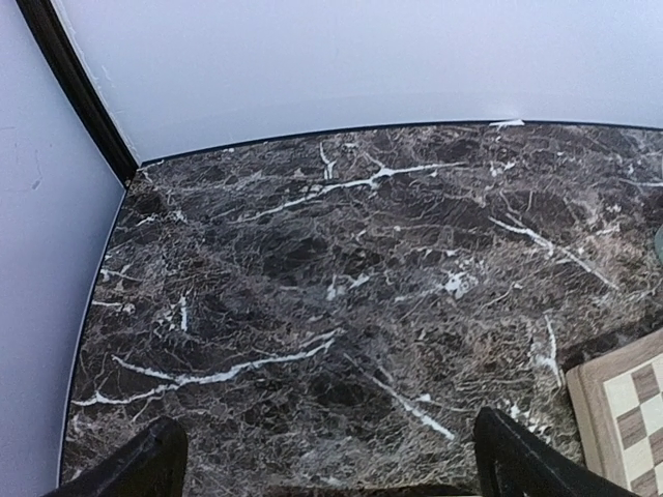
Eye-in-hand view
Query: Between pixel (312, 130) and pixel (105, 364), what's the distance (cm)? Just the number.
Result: 40.5
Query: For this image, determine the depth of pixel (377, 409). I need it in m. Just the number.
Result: 0.264
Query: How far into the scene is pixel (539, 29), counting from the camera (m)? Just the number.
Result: 0.350
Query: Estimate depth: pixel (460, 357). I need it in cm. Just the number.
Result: 27.9
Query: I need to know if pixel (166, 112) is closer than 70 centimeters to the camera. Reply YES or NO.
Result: YES.
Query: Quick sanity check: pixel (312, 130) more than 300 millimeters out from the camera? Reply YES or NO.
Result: YES.
